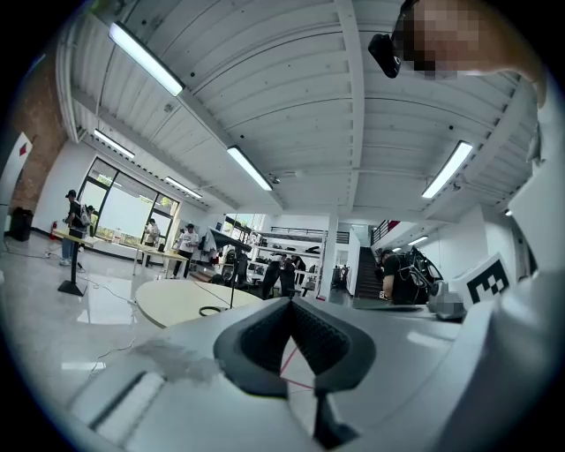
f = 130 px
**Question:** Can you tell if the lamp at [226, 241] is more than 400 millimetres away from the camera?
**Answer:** yes

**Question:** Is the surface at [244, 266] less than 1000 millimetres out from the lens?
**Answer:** no

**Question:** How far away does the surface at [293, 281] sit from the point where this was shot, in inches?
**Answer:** around 84.9 inches

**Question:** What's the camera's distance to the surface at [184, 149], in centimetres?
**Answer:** around 182.9 centimetres

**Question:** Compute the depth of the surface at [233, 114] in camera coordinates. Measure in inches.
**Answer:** around 48.1 inches

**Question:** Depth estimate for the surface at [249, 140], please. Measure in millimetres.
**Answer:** around 1612 millimetres

